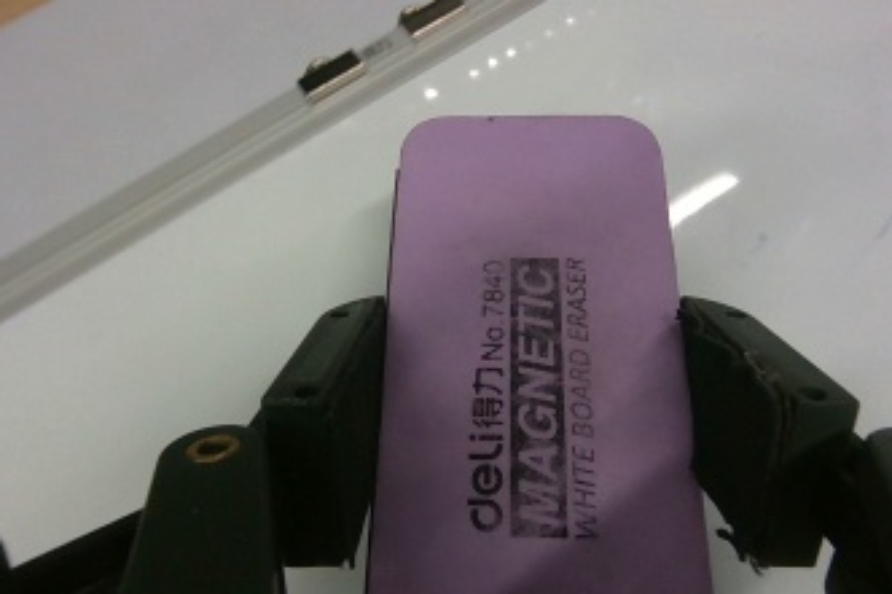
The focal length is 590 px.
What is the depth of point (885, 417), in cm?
11.5
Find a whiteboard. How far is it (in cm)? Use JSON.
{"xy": [844, 103], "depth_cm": 14.1}
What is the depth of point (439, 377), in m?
0.087
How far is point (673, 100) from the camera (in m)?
0.148
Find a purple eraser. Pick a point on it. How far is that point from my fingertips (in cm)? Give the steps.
Where the fingertips would meet: at (525, 361), depth ≈ 11.4 cm
Purple eraser: at (541, 546), depth ≈ 7.8 cm
Forward = object depth − fingertip depth = 7.8 − 11.4 = -3.6 cm
Right of the fingertips ≈ -0.1 cm
Down from the fingertips ≈ 2.2 cm
Total distance = √(forward² + right² + down²) = √((-3.6)² + (-0.1)² + 2.2²) = 4.2 cm
